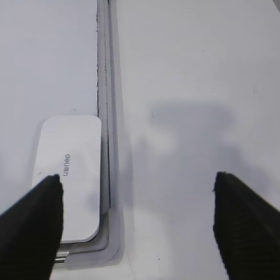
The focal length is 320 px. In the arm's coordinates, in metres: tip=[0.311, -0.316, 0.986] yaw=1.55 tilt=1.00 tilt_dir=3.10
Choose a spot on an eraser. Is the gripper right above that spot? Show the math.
Eraser: at (69, 174)
Spot straight below the gripper: (128, 274)
Gap right in the image ≈ -0.055 m
Gap up in the image ≈ 0.077 m
Image right, in the arm's axes = (cos(yaw), sin(yaw)) = (cos(1.55), sin(1.55)) = (0.021, 1.000)
Image up, in the arm's axes = (-sin(yaw), cos(yaw)) = (-1.000, 0.021)
Move = gap right * image right + gap up * image up = -0.055 * (0.021, 1.000) + 0.077 * (-1.000, 0.021) = (-0.078, -0.053) m
New position = tip + move = (0.311, -0.316) + (-0.078, -0.053) = (0.233, -0.369) m
Distance to move = sqrt((-0.078)^2 + (-0.053)^2) = 0.094 m
Lined up (within 0.02 m)? 0.094 >= 0.02, so no
